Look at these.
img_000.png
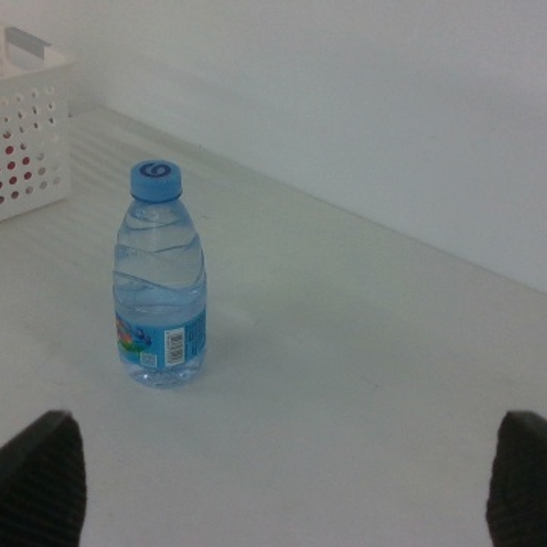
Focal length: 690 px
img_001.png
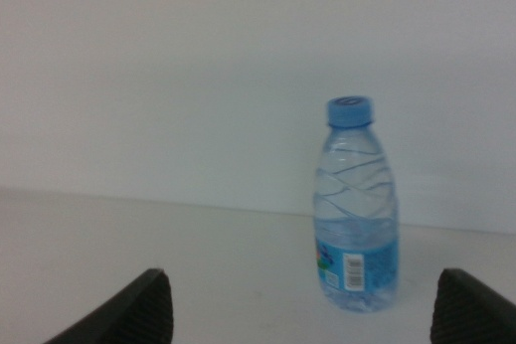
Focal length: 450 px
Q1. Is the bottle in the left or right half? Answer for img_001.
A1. right

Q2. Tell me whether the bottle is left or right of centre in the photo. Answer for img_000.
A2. left

